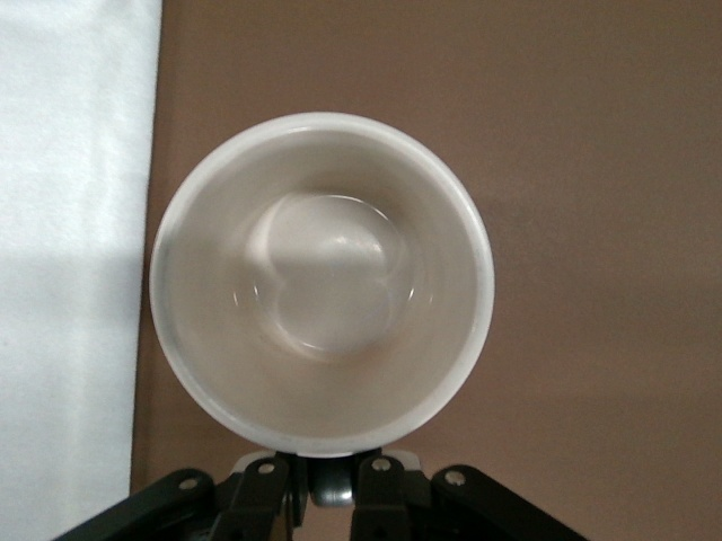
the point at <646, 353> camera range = 21 centimetres
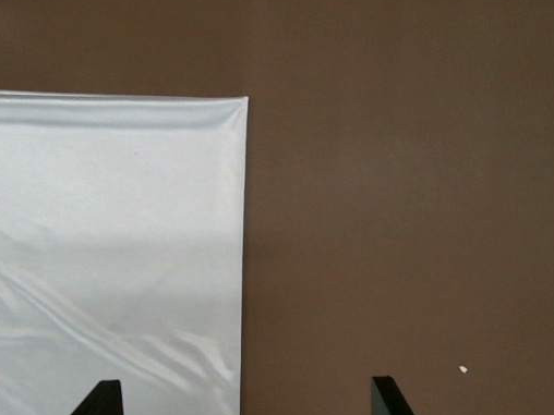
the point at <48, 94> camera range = 42 centimetres
